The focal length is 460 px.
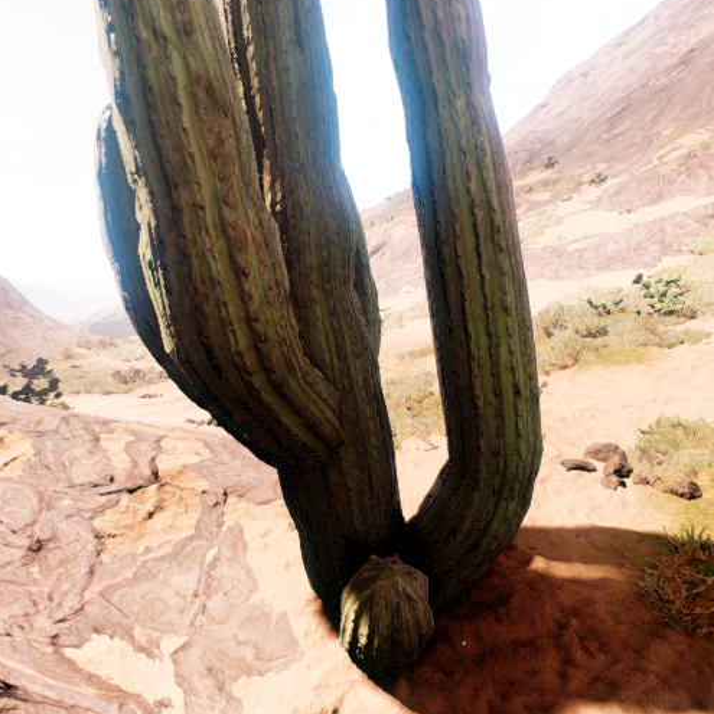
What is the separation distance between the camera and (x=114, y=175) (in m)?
1.91

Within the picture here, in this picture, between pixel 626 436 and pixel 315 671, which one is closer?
pixel 315 671

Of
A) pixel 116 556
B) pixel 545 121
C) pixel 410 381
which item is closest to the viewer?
pixel 116 556

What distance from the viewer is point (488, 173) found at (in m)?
1.67

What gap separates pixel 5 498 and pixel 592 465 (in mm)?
3355

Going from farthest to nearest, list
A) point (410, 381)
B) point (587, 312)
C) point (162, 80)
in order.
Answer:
point (587, 312) → point (410, 381) → point (162, 80)

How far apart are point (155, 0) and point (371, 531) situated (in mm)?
1903

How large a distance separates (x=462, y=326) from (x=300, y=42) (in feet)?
4.13

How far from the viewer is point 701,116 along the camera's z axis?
52.4 feet

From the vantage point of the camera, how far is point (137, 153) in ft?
3.77

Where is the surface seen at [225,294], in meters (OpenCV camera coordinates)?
(-0.35, -0.17, 1.21)

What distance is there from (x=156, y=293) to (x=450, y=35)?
138 cm

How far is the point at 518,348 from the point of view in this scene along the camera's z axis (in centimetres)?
175

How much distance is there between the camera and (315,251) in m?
1.74

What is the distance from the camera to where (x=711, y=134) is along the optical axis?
47.2ft

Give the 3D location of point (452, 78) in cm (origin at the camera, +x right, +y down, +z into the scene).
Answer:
(35, -103, 164)

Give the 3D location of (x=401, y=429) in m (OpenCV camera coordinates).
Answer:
(0.43, 0.69, 4.58)

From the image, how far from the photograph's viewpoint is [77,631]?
1698 millimetres

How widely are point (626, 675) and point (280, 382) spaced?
1475 mm

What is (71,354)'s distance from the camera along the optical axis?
13380 mm

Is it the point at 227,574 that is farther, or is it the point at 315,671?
the point at 227,574

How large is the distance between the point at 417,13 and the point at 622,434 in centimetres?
323

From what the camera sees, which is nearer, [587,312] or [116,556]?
[116,556]
